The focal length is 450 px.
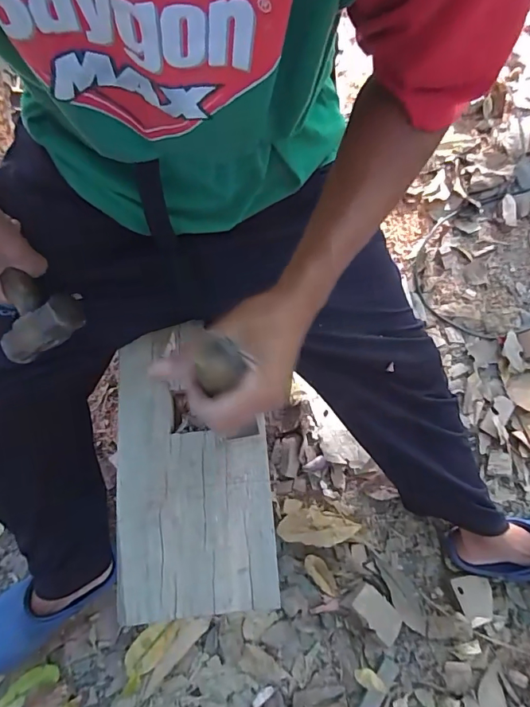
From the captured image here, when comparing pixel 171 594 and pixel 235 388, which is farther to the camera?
pixel 171 594

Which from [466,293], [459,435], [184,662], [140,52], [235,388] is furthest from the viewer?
[466,293]

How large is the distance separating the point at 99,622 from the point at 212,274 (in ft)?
2.128

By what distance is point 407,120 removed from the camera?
0.342m

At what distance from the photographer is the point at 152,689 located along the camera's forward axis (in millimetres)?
746

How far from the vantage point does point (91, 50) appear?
0.264 m

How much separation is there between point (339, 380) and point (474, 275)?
0.560 meters

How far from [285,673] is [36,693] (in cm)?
40.7

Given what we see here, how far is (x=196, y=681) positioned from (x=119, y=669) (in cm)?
13.3

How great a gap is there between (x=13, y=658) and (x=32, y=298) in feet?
2.177

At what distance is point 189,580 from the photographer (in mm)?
465

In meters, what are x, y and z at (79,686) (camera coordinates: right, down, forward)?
(-0.311, 0.559, 0.749)

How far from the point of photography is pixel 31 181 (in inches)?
18.59

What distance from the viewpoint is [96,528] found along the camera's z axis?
70.5cm

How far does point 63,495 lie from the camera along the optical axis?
63.9 centimetres

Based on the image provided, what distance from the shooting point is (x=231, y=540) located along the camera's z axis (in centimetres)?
47.8

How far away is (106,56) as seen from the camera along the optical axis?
0.271 m

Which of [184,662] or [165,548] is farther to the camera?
[184,662]

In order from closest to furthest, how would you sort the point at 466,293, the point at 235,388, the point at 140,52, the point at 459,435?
the point at 140,52 → the point at 235,388 → the point at 459,435 → the point at 466,293

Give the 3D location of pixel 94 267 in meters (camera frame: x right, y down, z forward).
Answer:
(-0.193, -0.097, 0.506)

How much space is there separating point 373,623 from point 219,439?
496 mm

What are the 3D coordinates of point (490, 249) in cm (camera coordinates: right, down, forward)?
(50.1, -23.0, 99.1)

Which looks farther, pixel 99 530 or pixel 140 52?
pixel 99 530
